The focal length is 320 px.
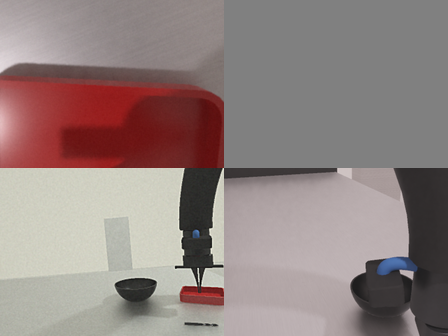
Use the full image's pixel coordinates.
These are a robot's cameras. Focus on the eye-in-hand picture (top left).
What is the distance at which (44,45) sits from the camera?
136mm

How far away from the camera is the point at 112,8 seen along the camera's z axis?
135mm

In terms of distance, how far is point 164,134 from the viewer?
138 millimetres

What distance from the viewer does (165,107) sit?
137mm

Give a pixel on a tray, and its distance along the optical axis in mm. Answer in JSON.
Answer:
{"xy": [80, 145], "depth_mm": 138}
